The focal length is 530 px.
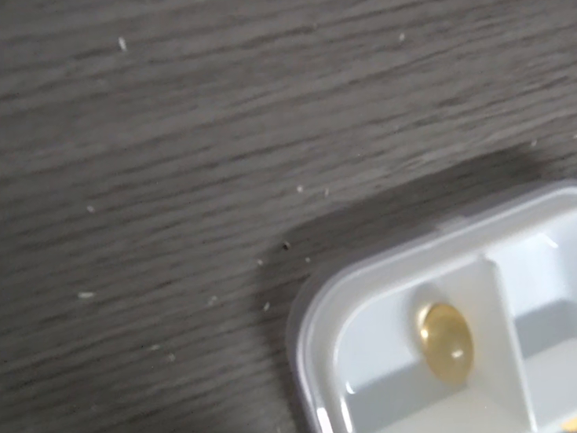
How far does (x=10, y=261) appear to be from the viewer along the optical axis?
0.08m

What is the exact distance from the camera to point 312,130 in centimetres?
9.6

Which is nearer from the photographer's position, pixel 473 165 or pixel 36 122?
pixel 36 122

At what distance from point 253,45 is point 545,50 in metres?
0.06

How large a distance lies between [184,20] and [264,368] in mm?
58

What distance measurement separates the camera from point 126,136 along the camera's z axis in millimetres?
87

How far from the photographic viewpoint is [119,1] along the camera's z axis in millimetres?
86

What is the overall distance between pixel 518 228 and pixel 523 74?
0.03 m

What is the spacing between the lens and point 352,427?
86 mm

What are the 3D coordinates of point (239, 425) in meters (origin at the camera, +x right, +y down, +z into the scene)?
(-0.009, 0.036, 0.095)

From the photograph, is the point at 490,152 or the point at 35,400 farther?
the point at 490,152

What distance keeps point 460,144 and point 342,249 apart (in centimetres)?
3.1

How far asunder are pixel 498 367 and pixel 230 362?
0.156 feet

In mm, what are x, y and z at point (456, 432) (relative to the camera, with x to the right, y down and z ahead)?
(30, 36, 92)

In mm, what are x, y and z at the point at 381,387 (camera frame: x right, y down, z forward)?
(17, 30, 97)

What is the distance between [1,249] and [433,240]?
0.07m

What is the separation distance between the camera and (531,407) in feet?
0.29

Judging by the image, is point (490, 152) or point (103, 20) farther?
point (490, 152)

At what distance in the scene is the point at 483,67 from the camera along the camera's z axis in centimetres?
10.6

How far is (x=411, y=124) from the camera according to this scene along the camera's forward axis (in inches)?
4.01

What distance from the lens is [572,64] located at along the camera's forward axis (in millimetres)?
112
